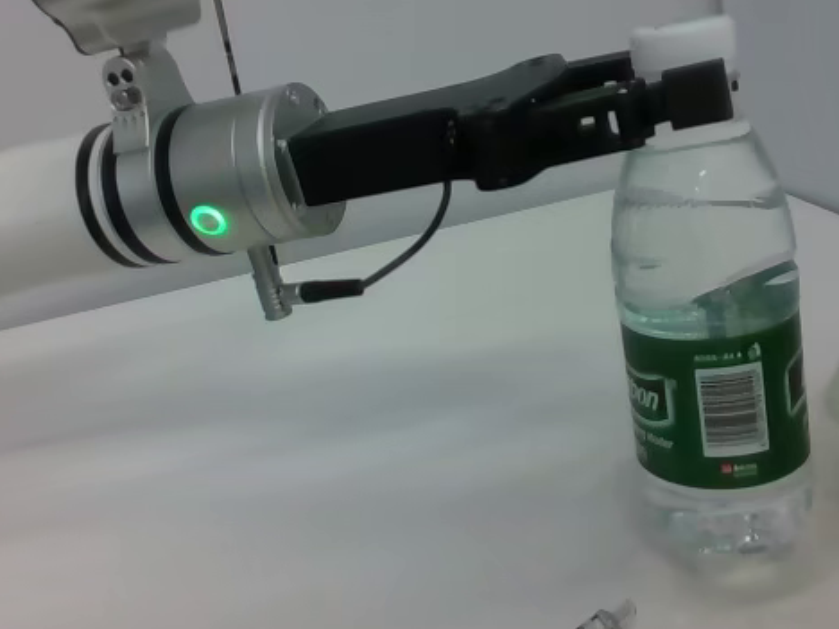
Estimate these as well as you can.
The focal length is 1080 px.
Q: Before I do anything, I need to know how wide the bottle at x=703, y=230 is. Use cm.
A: 6 centimeters
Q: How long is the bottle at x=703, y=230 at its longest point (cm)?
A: 15 centimeters
